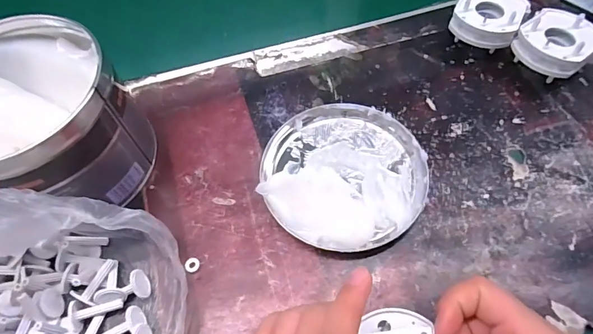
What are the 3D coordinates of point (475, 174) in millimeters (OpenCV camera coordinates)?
(144, 6, 319)

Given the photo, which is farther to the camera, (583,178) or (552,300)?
(583,178)

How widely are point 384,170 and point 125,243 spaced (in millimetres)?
211

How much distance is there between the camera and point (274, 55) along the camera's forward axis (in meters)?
0.40

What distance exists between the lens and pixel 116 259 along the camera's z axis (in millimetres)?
297

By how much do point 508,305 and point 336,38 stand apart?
294 mm

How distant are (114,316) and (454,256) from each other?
245 millimetres

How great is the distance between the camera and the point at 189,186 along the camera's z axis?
32.6 cm

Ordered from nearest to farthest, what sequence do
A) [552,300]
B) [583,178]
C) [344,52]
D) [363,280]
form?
1. [363,280]
2. [552,300]
3. [583,178]
4. [344,52]

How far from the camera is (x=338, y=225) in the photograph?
0.29m

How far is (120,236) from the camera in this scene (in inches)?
12.29

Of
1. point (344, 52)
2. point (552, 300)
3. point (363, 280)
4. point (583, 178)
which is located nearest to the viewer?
point (363, 280)

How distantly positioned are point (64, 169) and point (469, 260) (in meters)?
0.28

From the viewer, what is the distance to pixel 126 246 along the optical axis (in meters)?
0.31

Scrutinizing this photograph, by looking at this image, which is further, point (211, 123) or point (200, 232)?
point (211, 123)

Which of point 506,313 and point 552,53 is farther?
point 552,53

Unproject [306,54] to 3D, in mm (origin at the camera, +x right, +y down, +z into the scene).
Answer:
(10, -112, 395)

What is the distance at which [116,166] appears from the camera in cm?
30.5

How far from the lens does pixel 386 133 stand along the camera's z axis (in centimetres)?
34.1

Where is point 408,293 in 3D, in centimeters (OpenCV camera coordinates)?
(7.8, 8.8, 27.7)

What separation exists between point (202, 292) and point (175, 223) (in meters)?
0.06

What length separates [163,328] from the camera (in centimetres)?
27.0

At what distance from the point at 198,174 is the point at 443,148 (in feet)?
0.68
